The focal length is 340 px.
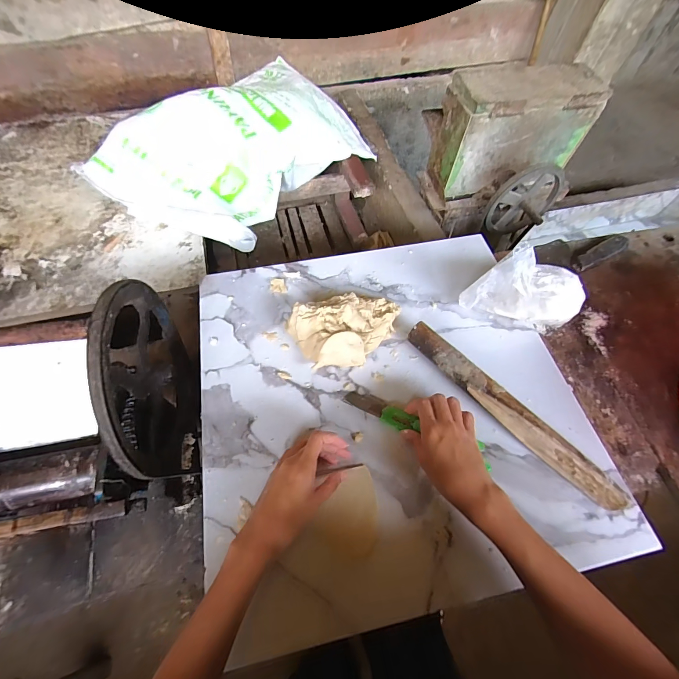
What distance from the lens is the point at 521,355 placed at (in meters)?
0.491

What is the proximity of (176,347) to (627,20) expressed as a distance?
188.7 centimetres

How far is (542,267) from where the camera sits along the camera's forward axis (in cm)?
49.1

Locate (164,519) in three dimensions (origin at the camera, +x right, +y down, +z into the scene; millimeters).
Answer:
(-297, 305, 582)

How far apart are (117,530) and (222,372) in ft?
1.146

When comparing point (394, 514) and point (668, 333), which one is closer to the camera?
point (394, 514)

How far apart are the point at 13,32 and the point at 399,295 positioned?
1.339m

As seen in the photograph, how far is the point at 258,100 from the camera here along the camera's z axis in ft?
2.795

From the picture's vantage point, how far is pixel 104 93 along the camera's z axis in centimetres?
111.3

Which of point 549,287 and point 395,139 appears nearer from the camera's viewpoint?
point 549,287

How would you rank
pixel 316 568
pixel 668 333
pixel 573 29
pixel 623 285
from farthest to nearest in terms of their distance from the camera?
pixel 573 29, pixel 623 285, pixel 668 333, pixel 316 568

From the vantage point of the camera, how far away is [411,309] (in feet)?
1.757

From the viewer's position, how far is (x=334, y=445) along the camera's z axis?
0.388 metres

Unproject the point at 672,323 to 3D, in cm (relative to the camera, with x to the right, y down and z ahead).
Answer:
(51.6, -2.5, 53.2)

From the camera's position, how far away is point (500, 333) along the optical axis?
0.514 metres

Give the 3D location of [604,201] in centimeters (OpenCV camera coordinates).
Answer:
(125.7, -65.2, 162.8)

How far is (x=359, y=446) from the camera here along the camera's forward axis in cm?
43.3

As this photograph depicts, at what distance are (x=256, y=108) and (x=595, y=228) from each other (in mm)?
1856

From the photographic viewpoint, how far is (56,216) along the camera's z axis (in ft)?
2.940

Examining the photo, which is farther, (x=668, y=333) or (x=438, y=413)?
(x=668, y=333)

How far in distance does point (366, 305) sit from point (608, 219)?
6.449ft

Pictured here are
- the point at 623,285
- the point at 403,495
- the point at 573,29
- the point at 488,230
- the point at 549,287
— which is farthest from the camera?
the point at 573,29

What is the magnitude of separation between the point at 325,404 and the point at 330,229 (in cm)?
83.9
